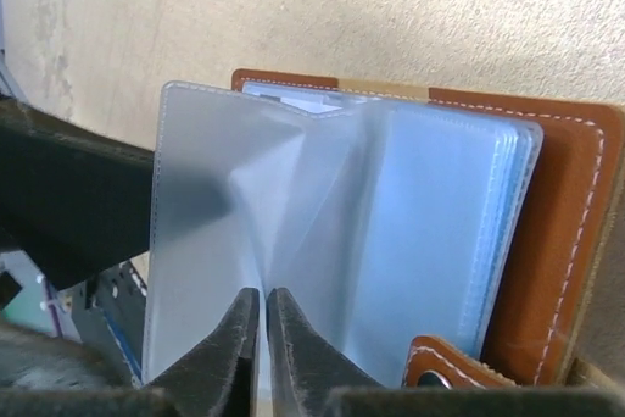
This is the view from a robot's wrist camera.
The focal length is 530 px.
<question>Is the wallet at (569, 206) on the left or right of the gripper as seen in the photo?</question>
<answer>right</answer>
